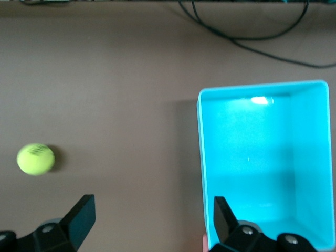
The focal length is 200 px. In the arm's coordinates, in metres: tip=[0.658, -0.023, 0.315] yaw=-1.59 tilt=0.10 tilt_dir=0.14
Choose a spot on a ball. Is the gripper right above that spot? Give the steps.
Ball: at (36, 159)
Where the gripper would land: (165, 150)
Gap right in the picture: about -0.274 m
Gap up in the picture: about -0.010 m
Picture right, in the arm's axes = (cos(yaw), sin(yaw)) = (cos(-1.59), sin(-1.59)) = (-0.019, -1.000)
Picture up, in the arm's axes = (-sin(yaw), cos(yaw)) = (1.000, -0.019)
Move = gap right * picture right + gap up * picture up = -0.274 * (-0.019, -1.000) + (-0.010) * (1.000, -0.019) = (-0.005, 0.274) m
New position = tip + move = (0.658, -0.023) + (-0.005, 0.274) = (0.653, 0.251) m
Length of the move = sqrt((-0.005)^2 + 0.274^2) = 0.274 m
Lined up (within 0.02 m)? 0.274 >= 0.02, so no
